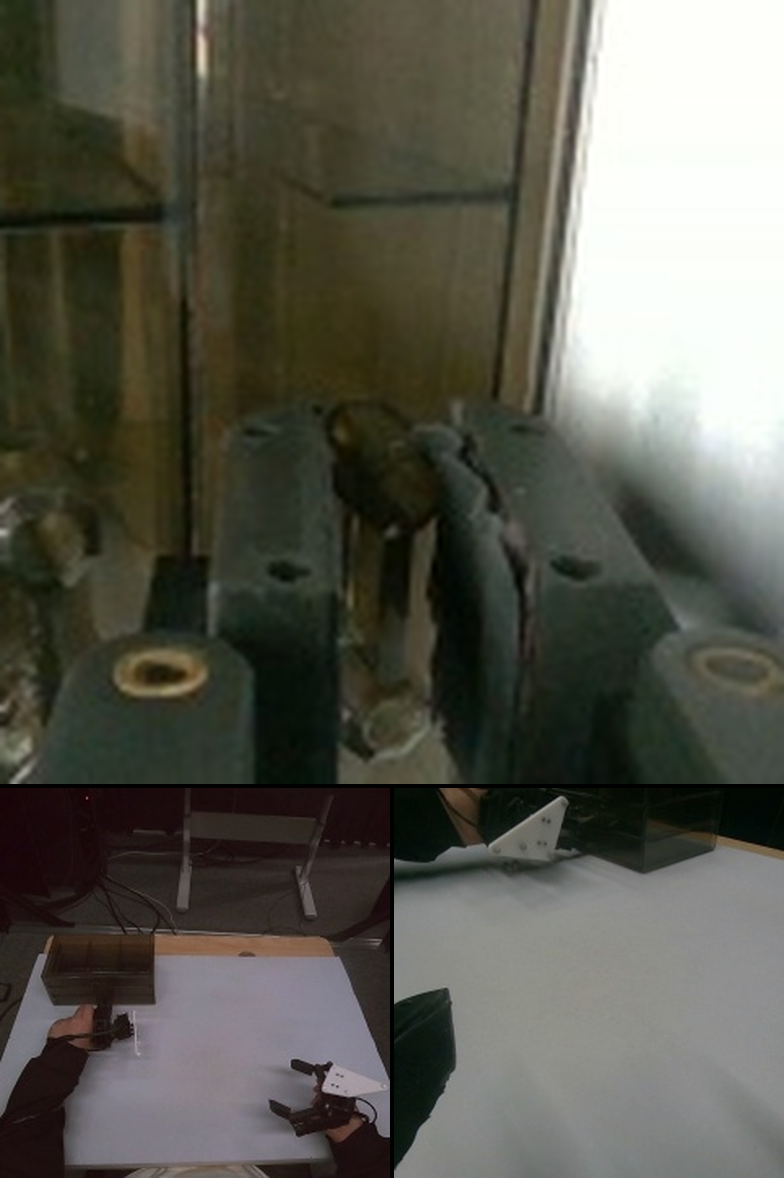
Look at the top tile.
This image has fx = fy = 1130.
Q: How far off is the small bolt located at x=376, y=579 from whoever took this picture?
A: 98mm
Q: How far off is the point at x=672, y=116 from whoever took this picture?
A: 98mm
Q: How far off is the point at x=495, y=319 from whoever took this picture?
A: 100mm
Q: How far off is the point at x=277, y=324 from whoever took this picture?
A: 92mm
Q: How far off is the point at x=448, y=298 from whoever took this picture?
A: 97mm
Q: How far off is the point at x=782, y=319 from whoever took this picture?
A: 91mm
